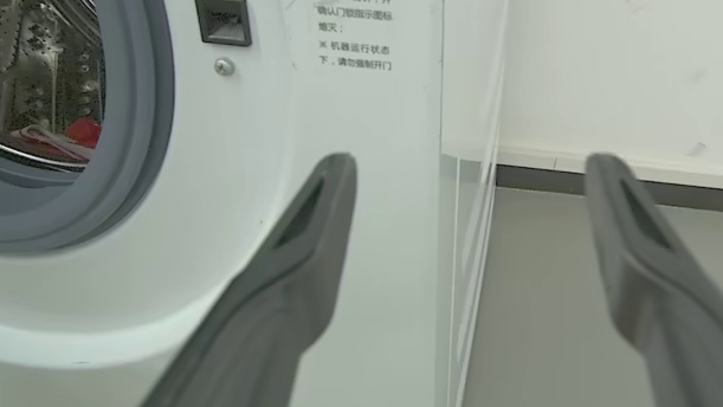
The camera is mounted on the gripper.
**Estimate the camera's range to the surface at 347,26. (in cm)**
22 cm

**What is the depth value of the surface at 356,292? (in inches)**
12 in

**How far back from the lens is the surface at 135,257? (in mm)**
380 mm

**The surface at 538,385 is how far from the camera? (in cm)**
66 cm

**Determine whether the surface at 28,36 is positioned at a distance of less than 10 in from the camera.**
No

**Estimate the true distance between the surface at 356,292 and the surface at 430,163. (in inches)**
4 in

